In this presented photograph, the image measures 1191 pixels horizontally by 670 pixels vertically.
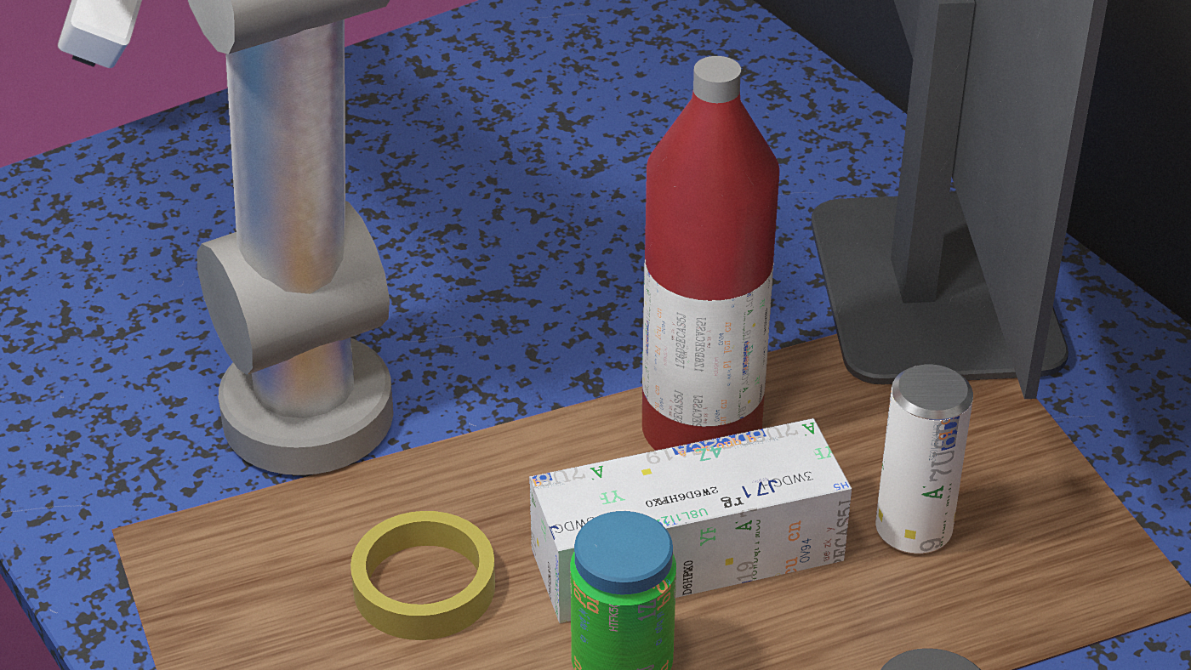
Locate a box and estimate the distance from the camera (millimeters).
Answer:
(705, 508), 1434 millimeters

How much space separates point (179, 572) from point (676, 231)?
0.41 m

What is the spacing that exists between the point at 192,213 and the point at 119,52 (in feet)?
0.50

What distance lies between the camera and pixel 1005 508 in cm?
153.3

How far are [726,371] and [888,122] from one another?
0.47 metres

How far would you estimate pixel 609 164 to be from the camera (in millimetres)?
1843

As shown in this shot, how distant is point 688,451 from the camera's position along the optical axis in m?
1.47

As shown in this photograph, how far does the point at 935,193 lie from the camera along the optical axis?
63.72 inches

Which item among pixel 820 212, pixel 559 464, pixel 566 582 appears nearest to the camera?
pixel 566 582

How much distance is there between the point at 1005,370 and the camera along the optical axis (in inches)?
64.14

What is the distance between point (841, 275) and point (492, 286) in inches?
10.78

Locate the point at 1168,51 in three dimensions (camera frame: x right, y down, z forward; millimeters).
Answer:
(421, -208, 1607)

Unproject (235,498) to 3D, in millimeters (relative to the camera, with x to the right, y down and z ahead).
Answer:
(-254, 115, 1540)

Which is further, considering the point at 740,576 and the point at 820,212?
the point at 820,212

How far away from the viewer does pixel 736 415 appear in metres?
1.54

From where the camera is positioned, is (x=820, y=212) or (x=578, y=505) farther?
(x=820, y=212)

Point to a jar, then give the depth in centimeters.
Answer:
(623, 594), 134.2 centimeters

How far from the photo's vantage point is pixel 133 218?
1.79 m

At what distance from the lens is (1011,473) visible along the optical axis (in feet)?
5.12
